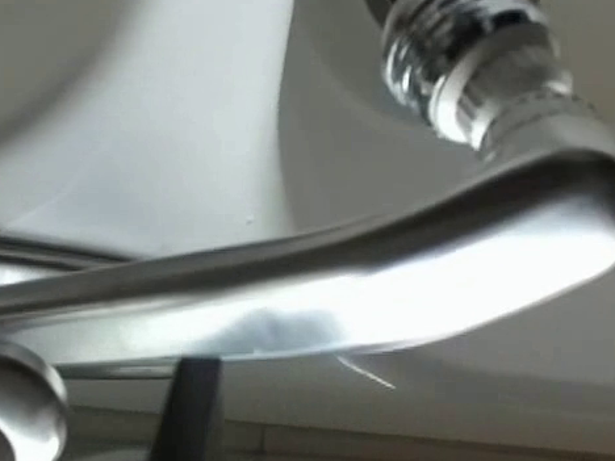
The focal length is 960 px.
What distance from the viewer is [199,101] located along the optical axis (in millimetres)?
348

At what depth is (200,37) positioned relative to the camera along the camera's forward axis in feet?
1.108

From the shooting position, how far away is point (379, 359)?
0.417 metres

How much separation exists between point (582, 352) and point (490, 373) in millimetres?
49

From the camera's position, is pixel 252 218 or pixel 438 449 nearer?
pixel 252 218

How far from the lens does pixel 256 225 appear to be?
0.375m

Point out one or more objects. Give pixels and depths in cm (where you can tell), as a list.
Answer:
- tap nozzle (480, 65)
- handle (32, 407): 27.1 cm
- spout (365, 288)

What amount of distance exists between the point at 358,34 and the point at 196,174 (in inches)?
10.93

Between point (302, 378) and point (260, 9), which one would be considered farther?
point (302, 378)

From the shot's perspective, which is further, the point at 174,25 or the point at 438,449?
the point at 438,449

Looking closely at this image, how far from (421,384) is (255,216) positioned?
0.113m

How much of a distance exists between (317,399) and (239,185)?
0.110 metres

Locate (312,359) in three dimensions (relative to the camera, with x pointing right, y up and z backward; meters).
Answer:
(0.002, -0.056, -0.412)

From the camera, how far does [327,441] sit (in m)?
0.425

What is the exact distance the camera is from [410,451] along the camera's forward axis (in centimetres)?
43.3

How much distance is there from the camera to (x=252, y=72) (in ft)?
1.136

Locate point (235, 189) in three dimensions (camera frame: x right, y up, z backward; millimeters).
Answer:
(-27, 15, -366)

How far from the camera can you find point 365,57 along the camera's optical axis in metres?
0.613
